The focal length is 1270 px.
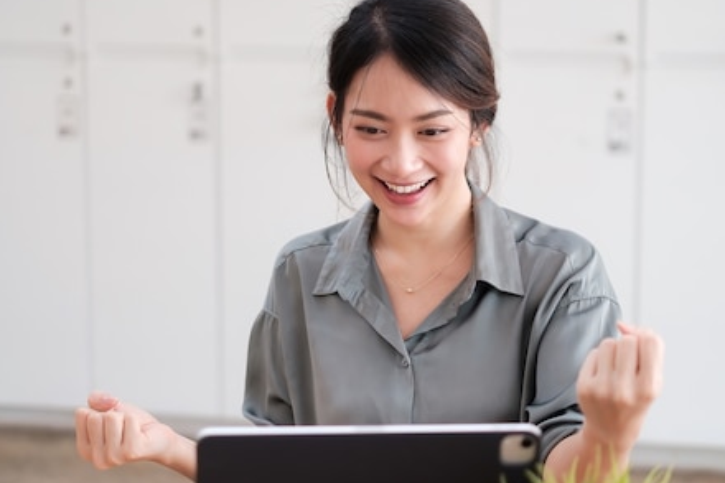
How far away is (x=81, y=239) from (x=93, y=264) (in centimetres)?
9

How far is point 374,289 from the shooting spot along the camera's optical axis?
1681 millimetres

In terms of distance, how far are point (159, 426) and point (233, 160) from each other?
2.59 metres

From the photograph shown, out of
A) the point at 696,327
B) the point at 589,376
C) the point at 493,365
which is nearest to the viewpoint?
the point at 589,376

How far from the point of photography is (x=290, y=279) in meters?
1.74

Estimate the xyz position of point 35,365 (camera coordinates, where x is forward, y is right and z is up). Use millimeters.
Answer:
(4270, -1091, -413)

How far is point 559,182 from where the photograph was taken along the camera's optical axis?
3.73 meters

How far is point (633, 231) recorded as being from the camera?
3699 millimetres

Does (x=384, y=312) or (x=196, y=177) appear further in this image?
(x=196, y=177)

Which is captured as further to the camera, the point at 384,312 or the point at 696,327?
the point at 696,327

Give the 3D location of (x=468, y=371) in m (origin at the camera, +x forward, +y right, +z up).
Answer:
(1.62, 0.14, -0.17)

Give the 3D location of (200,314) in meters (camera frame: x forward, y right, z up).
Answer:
(4.08, -0.52, -0.23)

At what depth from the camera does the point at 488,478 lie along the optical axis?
3.34 feet

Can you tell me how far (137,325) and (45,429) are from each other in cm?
55

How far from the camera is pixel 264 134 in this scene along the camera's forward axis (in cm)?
396

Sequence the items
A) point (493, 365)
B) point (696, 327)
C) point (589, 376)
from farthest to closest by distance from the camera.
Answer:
point (696, 327)
point (493, 365)
point (589, 376)

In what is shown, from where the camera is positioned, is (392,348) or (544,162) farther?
(544,162)

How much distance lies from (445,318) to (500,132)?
2.00 m

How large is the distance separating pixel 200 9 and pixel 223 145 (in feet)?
1.41

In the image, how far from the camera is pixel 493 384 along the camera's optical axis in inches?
63.6

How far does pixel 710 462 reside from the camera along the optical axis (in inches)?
150

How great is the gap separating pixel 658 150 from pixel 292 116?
112cm

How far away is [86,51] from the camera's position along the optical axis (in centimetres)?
410
